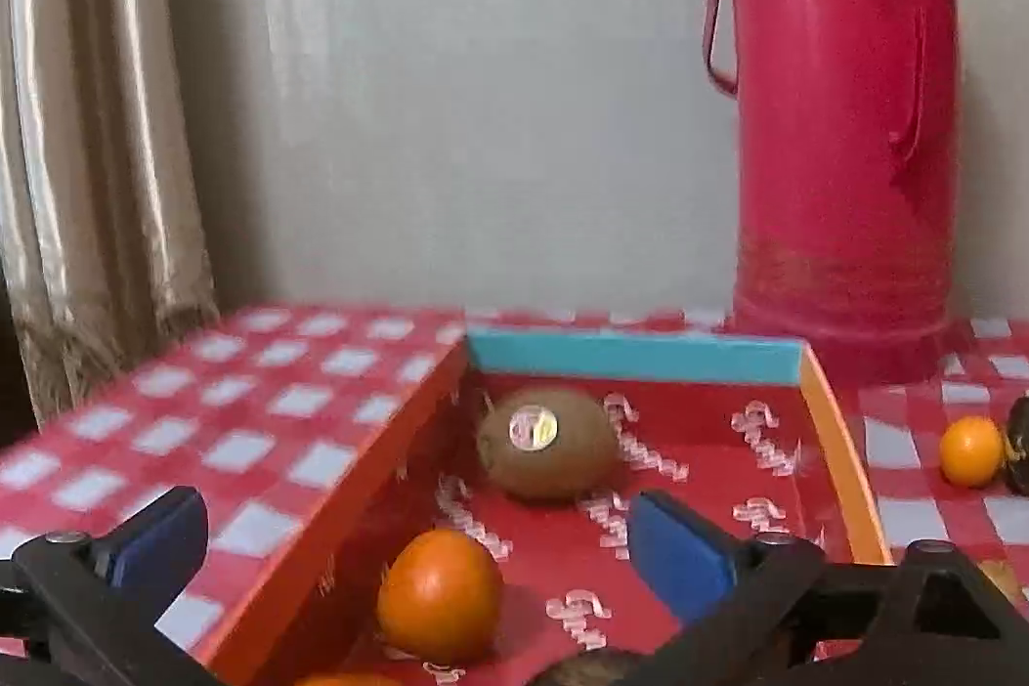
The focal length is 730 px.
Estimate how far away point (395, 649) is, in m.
0.228
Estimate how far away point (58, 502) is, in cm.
33.5
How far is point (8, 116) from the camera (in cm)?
55.2
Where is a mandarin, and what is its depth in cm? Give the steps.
Position in the image: (441, 596)
Edges: (382, 581), (500, 614)
Size in the image = sqrt((500 - 382)^2 + (614 - 581)^2) = 123 px
Actual size ≈ 3.9 cm
Depth = focal length * actual size / size in the image = 730 * 3.9 / 123 = 23.1 cm
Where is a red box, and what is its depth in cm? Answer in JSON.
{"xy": [846, 459], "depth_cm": 21.6}
